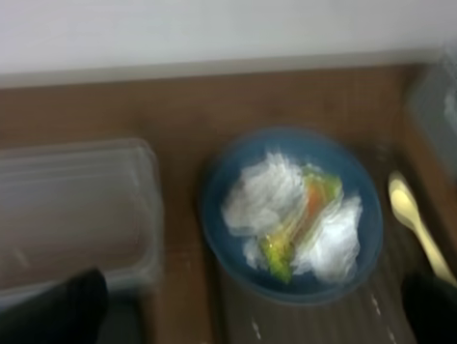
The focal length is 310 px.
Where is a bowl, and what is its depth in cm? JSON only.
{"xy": [304, 145], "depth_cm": 39.9}
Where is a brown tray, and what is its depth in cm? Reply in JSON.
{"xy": [362, 320], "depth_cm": 33.9}
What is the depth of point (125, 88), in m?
0.475
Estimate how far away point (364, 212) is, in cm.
36.3
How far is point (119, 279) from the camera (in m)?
0.308
